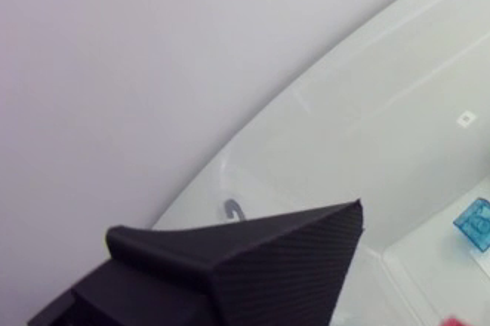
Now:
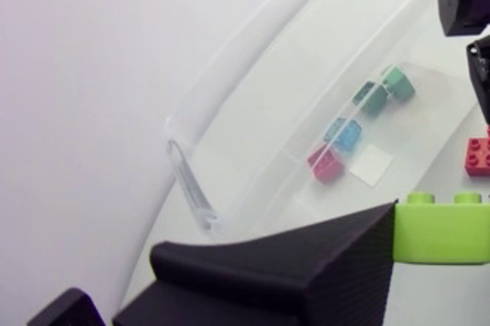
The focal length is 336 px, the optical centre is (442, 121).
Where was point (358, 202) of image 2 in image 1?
[473, 298]
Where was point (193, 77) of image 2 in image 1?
[274, 31]
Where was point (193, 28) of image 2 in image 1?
out of view
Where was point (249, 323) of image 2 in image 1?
on the gripper
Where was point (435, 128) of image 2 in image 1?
out of view
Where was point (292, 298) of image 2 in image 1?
on the gripper
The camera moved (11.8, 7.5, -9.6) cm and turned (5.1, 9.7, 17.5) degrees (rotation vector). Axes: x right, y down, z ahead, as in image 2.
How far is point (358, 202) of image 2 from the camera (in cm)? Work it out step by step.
Match in image 1: (473, 298)
Lens distortion: too large to triangulate
Depth by eye ~ 33.8 cm
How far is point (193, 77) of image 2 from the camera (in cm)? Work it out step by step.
Match in image 1: (274, 31)
Lens distortion: too large to triangulate
Depth by eye ~ 48.2 cm
